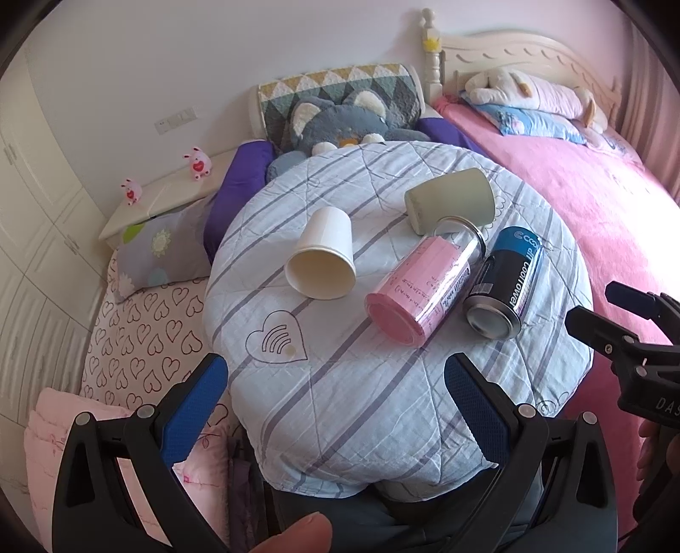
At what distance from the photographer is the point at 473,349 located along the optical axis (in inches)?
8.97

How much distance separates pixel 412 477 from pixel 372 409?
0.08 metres

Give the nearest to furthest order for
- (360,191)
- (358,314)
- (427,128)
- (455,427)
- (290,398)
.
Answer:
(455,427) → (290,398) → (358,314) → (360,191) → (427,128)

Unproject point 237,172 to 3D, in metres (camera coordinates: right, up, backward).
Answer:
(-0.335, 0.371, -0.811)

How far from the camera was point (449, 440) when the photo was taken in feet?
0.60

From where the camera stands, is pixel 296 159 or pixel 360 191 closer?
pixel 360 191

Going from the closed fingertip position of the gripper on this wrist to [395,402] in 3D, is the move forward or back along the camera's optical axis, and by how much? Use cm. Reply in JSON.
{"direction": "forward", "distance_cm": 8.2}

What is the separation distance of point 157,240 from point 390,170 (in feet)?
3.23

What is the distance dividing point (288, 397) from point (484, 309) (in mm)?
198

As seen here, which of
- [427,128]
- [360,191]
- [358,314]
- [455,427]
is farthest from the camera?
[427,128]

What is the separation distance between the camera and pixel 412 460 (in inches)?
7.13

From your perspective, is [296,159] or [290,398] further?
[296,159]

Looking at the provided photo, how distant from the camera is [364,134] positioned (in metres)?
0.86

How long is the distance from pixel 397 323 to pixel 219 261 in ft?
0.89

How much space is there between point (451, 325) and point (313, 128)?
895mm

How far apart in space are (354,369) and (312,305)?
0.09 meters

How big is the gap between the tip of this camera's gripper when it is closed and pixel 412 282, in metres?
0.11

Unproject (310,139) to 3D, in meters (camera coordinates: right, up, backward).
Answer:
(-0.089, 0.523, -0.877)

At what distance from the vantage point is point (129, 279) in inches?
36.56

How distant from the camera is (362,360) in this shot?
24.1 centimetres

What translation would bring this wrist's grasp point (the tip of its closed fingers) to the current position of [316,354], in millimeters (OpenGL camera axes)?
(-17, -39, -121)

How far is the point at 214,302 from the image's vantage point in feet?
1.03

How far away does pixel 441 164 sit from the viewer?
0.42m

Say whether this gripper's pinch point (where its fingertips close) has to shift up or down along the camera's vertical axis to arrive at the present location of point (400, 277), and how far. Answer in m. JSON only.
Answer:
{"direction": "up", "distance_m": 0.037}

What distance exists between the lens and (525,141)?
2.419 ft

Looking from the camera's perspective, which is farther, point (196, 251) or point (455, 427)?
point (196, 251)

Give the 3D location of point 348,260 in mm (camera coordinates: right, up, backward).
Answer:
(13, 19, -249)
